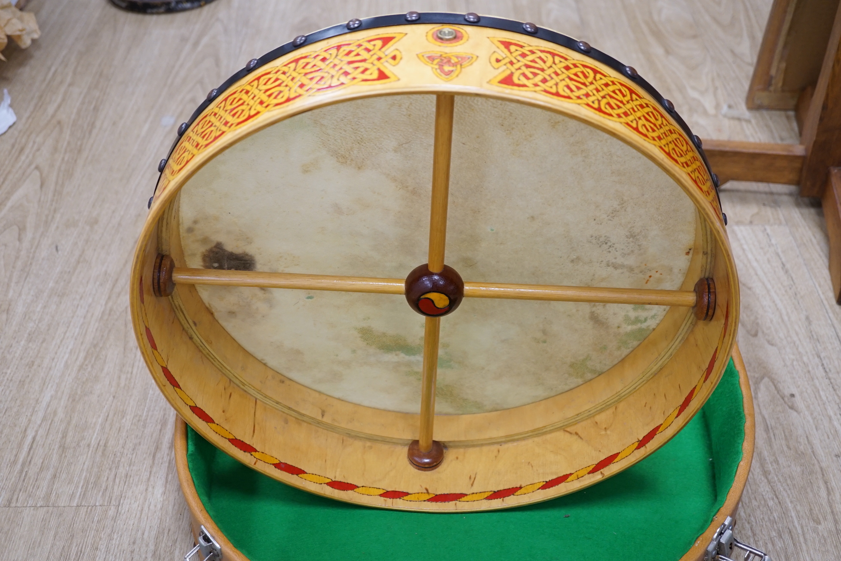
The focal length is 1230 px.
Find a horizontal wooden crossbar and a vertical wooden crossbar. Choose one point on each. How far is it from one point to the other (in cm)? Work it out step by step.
Horizontal wooden crossbar: pixel (471, 288), depth ≈ 92.1 cm
Vertical wooden crossbar: pixel (436, 258), depth ≈ 90.1 cm
Difference across the image ≈ 3.5 cm
Depth difference = 92.1 − 90.1 = 2.0 cm
Total distance = √(difference across the image² + depth difference²) = √(3.5² + 2.0²) = 4.0 cm
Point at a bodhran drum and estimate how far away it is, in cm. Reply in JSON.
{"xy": [434, 265], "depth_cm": 90.5}
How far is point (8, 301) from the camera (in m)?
1.279
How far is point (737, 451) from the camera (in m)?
1.028
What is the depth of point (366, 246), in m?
0.987
